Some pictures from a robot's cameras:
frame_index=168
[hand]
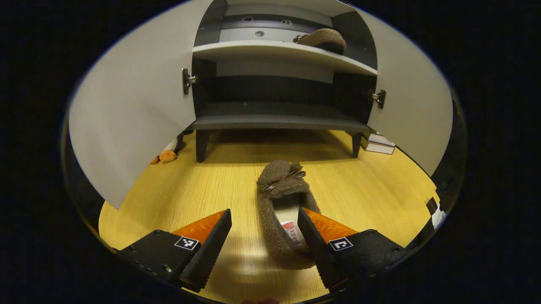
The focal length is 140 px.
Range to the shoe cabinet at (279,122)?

26.0 cm

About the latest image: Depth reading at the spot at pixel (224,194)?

22.3 cm

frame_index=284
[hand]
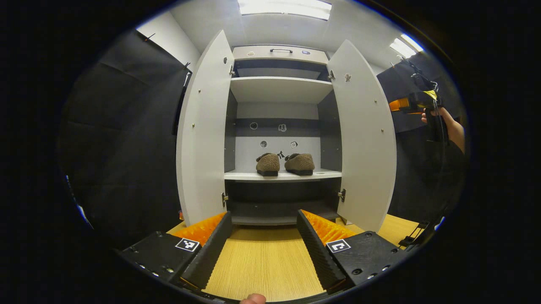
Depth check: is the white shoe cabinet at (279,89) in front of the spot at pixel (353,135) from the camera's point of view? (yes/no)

No

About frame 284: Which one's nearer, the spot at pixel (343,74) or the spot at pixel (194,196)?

The spot at pixel (194,196)

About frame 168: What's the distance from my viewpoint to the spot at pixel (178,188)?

21.8 cm

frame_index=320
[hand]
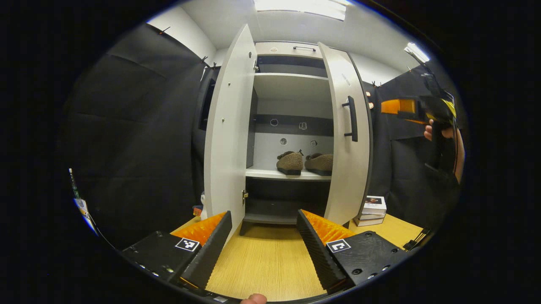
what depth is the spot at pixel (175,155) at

74.1 cm

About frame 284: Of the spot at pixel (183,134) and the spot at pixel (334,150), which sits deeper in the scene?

The spot at pixel (334,150)

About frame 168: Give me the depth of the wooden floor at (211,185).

23.6 cm

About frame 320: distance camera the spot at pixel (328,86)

50.5 cm

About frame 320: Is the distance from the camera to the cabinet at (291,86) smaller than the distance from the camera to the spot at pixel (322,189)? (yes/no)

Yes

